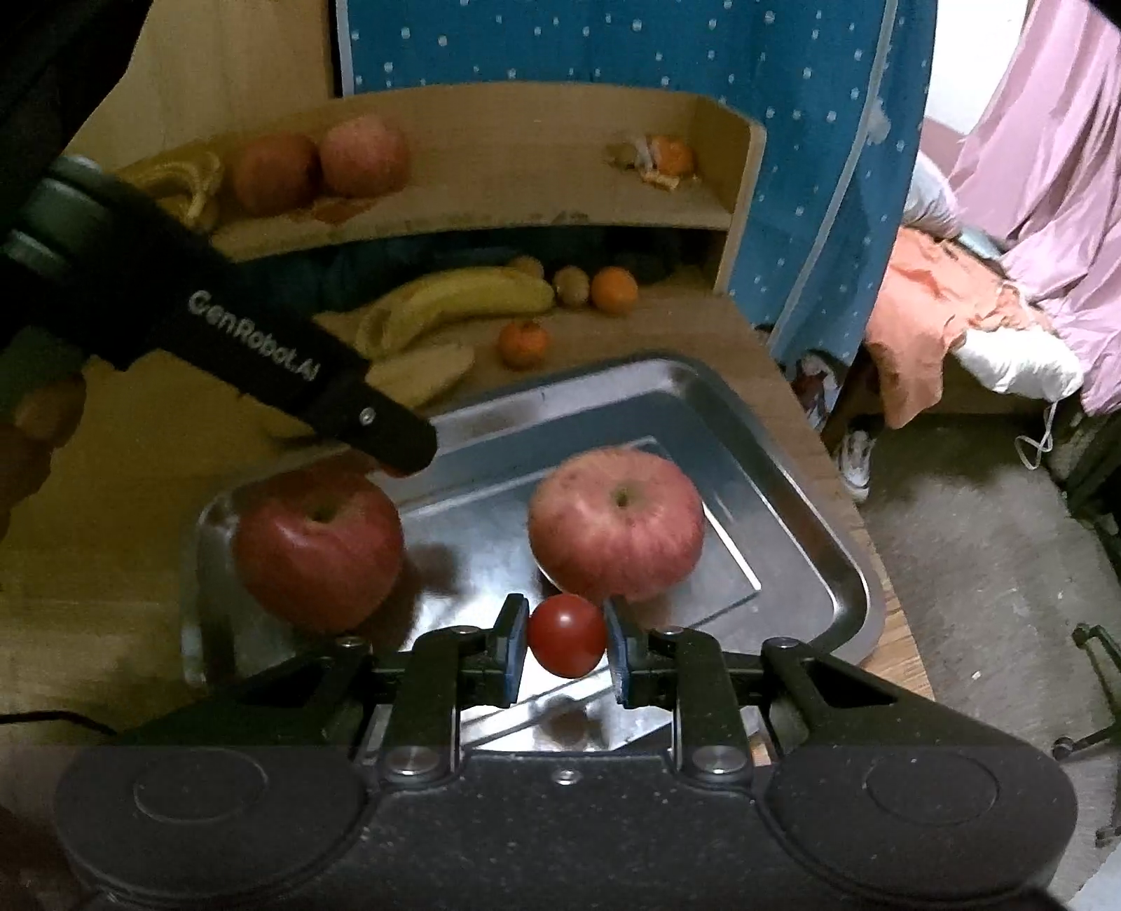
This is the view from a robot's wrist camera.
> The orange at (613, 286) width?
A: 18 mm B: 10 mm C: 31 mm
C: 31 mm
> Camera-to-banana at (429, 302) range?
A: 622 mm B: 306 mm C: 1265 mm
B: 306 mm
